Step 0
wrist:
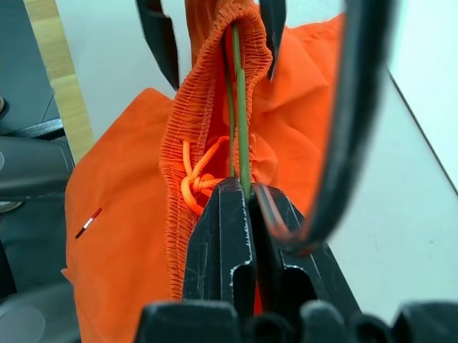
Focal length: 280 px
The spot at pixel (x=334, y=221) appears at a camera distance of 83 mm.
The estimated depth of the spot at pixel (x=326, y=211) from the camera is 82 mm.
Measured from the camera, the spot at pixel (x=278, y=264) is 60 mm away.
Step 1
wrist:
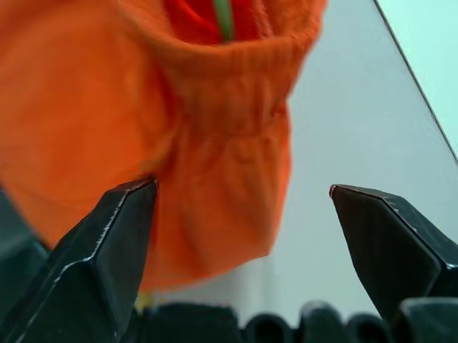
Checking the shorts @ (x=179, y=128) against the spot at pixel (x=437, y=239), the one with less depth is the spot at pixel (x=437, y=239).
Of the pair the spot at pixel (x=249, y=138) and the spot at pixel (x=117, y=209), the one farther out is the spot at pixel (x=249, y=138).
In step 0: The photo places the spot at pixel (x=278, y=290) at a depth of 61 mm.
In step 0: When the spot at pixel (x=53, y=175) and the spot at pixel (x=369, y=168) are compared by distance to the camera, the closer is the spot at pixel (x=369, y=168).
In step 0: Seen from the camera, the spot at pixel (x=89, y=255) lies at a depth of 241 mm.
